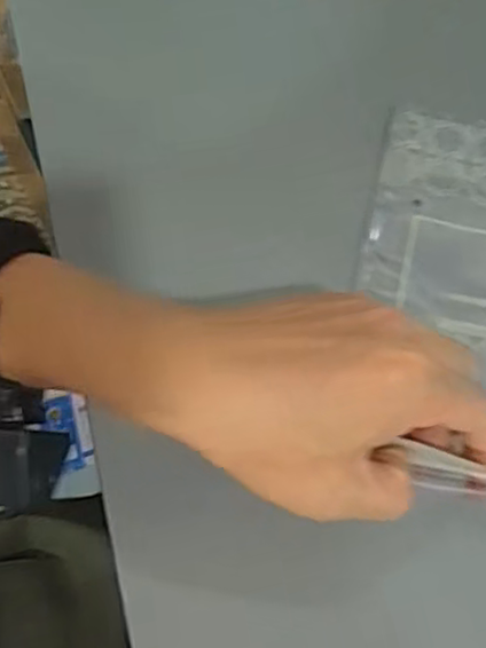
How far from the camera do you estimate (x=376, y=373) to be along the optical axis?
27.1cm

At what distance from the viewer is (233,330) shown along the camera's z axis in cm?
28.8

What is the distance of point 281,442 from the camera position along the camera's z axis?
0.888ft

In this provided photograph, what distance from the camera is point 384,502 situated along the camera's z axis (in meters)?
0.295

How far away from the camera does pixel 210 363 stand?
0.278 m

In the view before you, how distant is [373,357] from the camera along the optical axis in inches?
10.78

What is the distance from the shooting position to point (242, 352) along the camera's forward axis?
28.1cm

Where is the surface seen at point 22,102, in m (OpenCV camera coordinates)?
(-0.148, -0.153, 0.526)

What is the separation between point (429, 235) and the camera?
39.6 cm

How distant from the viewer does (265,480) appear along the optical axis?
0.281 metres

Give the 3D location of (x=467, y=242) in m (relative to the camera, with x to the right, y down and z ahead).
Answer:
(0.121, -0.044, 0.392)

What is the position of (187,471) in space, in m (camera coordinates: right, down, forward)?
(-0.023, 0.065, 0.352)
